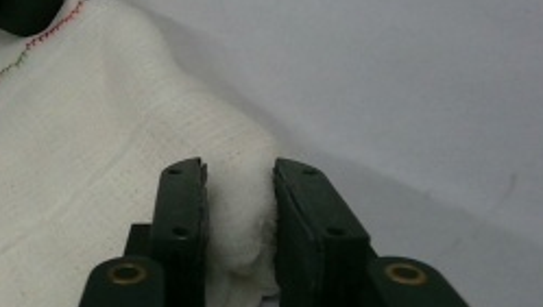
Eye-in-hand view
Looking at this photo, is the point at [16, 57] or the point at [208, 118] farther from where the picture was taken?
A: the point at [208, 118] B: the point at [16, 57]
B
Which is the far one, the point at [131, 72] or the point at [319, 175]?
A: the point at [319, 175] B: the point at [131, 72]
B
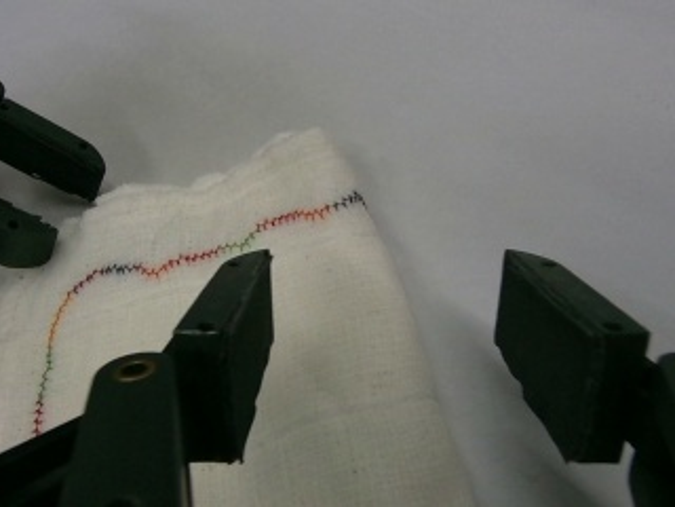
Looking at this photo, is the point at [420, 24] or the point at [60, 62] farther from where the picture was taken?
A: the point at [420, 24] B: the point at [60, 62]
B
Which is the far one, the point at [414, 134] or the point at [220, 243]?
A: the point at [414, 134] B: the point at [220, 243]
A
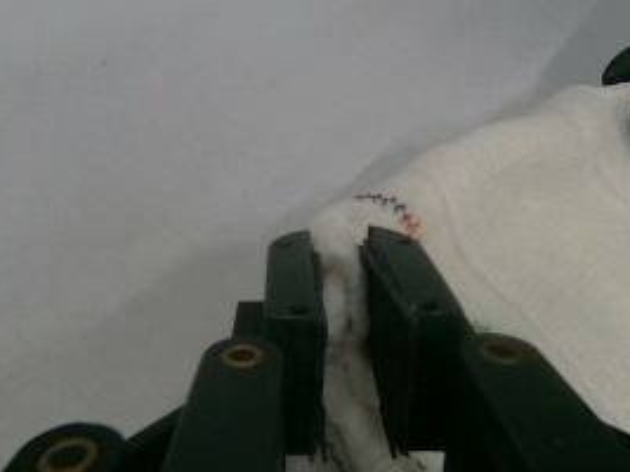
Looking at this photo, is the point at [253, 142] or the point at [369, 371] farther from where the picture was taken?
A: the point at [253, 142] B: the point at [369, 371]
A
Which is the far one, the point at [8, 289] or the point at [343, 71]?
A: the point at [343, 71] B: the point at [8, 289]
A
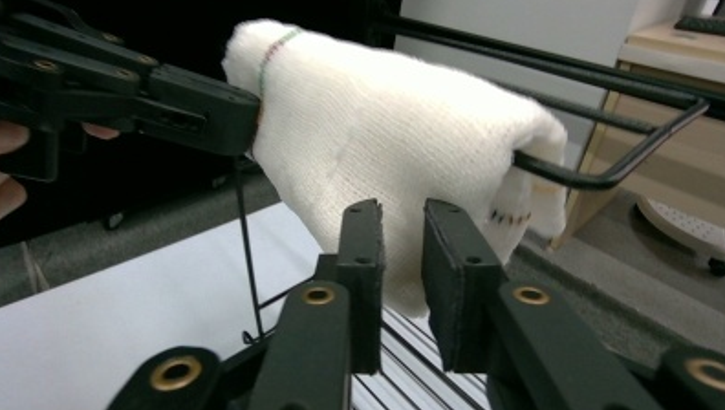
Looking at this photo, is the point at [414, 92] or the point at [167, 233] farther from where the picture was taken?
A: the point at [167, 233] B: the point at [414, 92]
A
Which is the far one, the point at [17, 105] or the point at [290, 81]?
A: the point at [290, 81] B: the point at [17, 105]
A
